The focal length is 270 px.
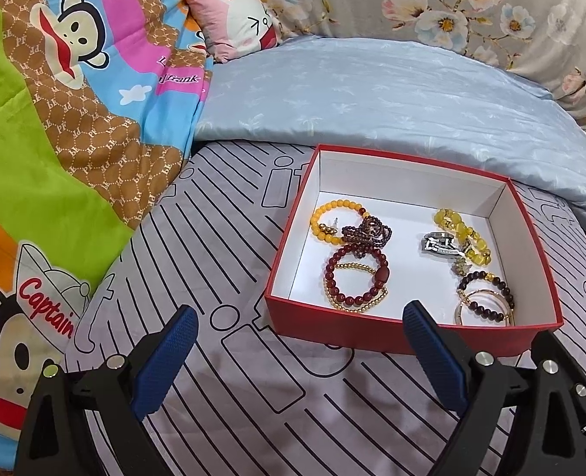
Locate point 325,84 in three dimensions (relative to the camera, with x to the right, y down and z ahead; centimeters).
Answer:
(6.7, -31.4, 48.4)

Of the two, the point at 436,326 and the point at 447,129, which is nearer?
the point at 436,326

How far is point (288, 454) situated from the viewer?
0.475 feet

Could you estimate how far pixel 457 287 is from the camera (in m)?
0.218

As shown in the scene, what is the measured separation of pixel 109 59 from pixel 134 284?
0.424 meters

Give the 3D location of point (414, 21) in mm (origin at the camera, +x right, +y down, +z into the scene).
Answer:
(469, -830, 698)

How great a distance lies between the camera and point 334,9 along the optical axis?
74.1 cm

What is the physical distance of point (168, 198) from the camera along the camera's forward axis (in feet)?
1.083

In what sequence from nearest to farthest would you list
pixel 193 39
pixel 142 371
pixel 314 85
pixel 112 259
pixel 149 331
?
pixel 142 371 → pixel 149 331 → pixel 112 259 → pixel 314 85 → pixel 193 39

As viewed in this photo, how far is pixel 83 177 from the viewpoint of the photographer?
0.277m

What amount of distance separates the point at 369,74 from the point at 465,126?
294 millimetres

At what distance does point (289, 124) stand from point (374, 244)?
22.7 cm

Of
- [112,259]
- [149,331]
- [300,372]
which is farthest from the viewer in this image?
[112,259]

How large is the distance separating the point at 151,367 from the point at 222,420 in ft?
0.430

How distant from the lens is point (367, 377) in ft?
0.586

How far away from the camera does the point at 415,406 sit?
15.8cm

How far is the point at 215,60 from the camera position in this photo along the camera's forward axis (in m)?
0.685

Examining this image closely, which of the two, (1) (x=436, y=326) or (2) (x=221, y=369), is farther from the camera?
(2) (x=221, y=369)

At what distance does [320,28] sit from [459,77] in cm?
58.1

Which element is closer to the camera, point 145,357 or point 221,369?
point 145,357

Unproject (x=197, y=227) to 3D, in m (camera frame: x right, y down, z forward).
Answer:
(-0.108, -0.012, 0.289)

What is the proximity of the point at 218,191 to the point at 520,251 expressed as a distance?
355 millimetres

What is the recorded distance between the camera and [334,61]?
2.054 feet
